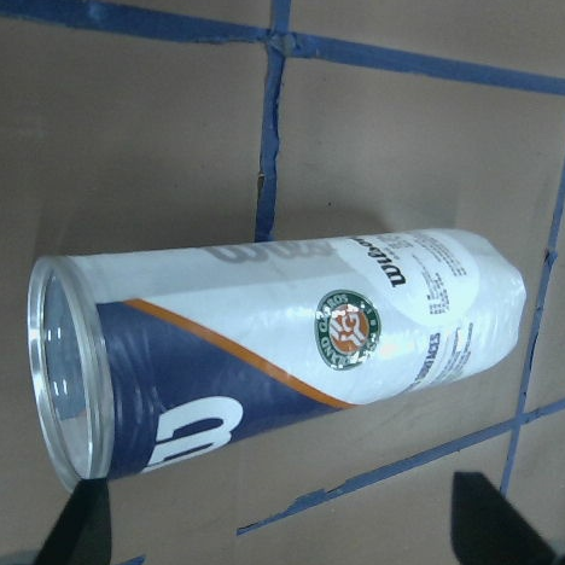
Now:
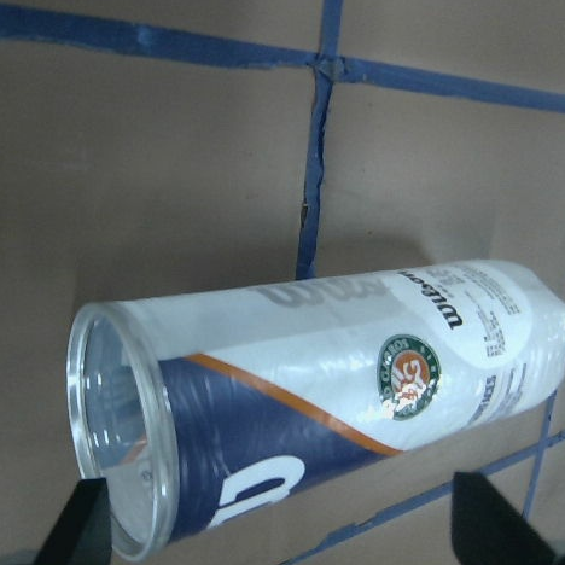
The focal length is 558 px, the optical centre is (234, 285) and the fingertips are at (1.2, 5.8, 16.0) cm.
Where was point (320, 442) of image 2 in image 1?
[257, 386]
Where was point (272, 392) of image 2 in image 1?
[207, 337]
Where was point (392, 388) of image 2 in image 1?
[330, 338]
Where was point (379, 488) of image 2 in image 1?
[349, 455]
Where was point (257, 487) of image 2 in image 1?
[195, 425]
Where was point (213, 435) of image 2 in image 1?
[147, 373]
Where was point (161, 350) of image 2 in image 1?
[99, 295]
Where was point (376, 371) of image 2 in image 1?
[313, 322]
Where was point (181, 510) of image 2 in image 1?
[118, 442]
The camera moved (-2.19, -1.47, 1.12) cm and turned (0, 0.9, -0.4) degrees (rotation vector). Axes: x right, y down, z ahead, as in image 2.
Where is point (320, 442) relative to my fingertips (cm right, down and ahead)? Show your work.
In image 1: (257, 386)
Lens distortion: small
With the camera's turn undone = (257, 386) rotated by (0, -0.9, 0.4) degrees = (248, 386)
Shift in x = 248 − 320 = -72 px
Pixels from centre = 248 − 234 = 14 px
Depth = (focal length × move right − pixels from centre × move ahead) ÷ shift = (558 × (-2.19) − 14 × 1.12) ÷ (-72) = (-1222.02 − 15.68) ÷ (-72) = -1237.7 ÷ (-72) = 17.2 cm
Right of the camera = (x − centre x) × depth ÷ focal length = (320 − 234) × 17.2 ÷ 558 = 2.7 cm
Down from the camera = (y − centre y) × depth ÷ focal length = (442 − 285) × 17.2 ÷ 558 = 4.8 cm
From the fingertips = (right, down, depth) − fingertips = (2.7, 4.8, 17.2) − (1.2, 5.8, 16.0) = (1.5, -1.0, 1.2) cm
Between the fingers? maybe
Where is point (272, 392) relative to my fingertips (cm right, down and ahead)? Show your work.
In image 1: (207, 337)
Lens distortion: small
With the camera's turn undone = (207, 337) rotated by (0, -0.9, 0.4) degrees = (198, 337)
Shift in x = 198 − 272 = -74 px
Pixels from centre = 198 − 234 = -36 px
Depth = (focal length × move right − pixels from centre × move ahead) ÷ shift = (558 × (-2.19) − (-36) × 1.12) ÷ (-74) = (-1222.02 − (-40.32)) ÷ (-74) = -1181.7 ÷ (-74) = 16.0 cm
Right of the camera = (x − centre x) × depth ÷ focal length = (272 − 234) × 16.0 ÷ 558 = 1.1 cm
Down from the camera = (y − centre y) × depth ÷ focal length = (392 − 285) × 16.0 ÷ 558 = 3.1 cm
From the fingertips = (right, down, depth) − fingertips = (1.1, 3.1, 16.0) − (1.2, 5.8, 16.0) = (-0.1, -2.7, 0.0) cm
Between the fingers? no
